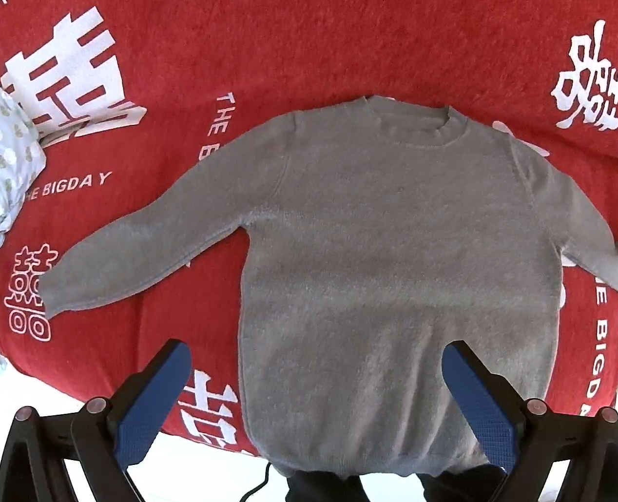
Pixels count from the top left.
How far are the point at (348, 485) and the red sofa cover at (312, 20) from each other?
around 51 centimetres
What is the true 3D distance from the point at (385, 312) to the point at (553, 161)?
around 34 centimetres
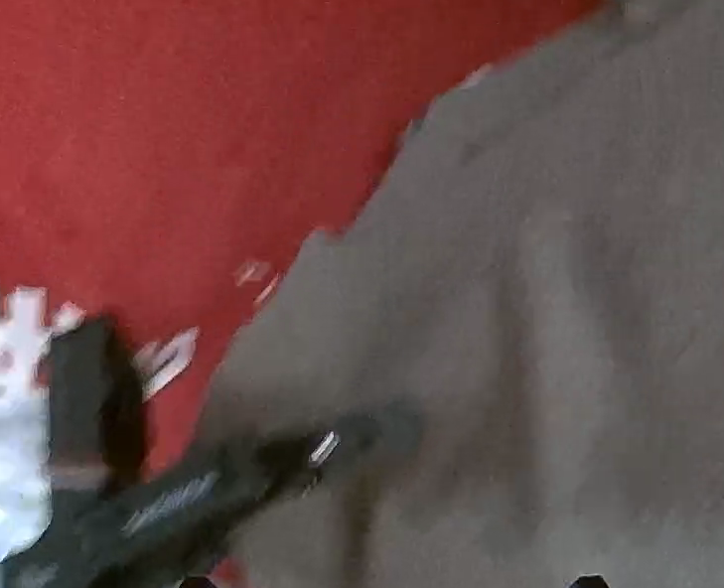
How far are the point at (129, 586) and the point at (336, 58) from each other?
around 24 centimetres
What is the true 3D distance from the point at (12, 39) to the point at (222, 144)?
around 14 centimetres
